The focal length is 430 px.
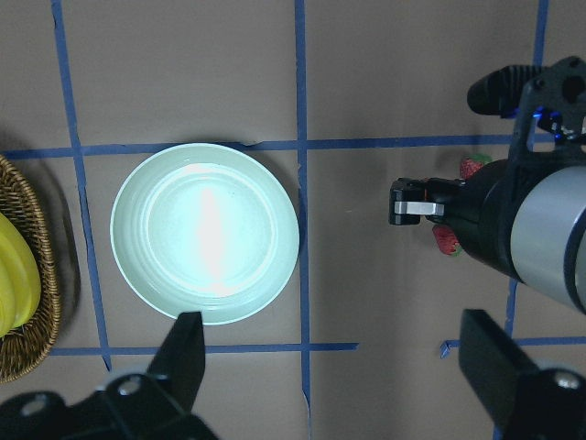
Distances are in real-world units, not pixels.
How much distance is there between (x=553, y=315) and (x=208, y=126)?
44.3 centimetres

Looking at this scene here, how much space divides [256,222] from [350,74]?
180 mm

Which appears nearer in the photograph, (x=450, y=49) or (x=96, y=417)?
(x=96, y=417)

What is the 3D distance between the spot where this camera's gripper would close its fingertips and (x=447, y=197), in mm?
182

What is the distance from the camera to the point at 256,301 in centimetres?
47.0

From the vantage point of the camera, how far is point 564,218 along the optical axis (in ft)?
0.652

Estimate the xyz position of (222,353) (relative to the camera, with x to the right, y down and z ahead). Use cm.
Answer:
(-9.2, 15.9, 50.7)

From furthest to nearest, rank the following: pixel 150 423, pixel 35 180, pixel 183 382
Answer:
pixel 35 180 → pixel 183 382 → pixel 150 423

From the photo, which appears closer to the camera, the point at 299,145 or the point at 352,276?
the point at 299,145

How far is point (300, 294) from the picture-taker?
0.488 metres

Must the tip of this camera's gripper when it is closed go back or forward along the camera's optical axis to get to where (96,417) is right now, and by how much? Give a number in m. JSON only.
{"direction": "back", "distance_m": 0.065}

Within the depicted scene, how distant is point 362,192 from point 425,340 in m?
0.193

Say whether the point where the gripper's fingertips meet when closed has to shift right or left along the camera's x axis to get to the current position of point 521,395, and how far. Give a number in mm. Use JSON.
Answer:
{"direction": "right", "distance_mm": 43}

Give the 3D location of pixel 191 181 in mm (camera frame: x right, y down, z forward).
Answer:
(-114, -38, 449)

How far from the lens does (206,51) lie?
0.427m

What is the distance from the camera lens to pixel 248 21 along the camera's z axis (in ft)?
1.380

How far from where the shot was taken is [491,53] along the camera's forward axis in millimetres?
428

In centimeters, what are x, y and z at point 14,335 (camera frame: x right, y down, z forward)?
(-33.0, 13.4, 49.2)

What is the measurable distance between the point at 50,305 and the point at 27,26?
28.6 centimetres

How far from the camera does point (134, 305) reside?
19.37 inches

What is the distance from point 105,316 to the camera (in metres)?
0.496

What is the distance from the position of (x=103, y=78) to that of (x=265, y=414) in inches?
16.71

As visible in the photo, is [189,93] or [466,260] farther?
[466,260]

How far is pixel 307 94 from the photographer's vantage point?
43.7cm

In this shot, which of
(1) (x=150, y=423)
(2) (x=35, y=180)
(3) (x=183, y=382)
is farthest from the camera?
(2) (x=35, y=180)

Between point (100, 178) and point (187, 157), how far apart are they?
4.08 inches

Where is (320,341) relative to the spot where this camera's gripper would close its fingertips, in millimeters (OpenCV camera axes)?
(13, 105, 343)
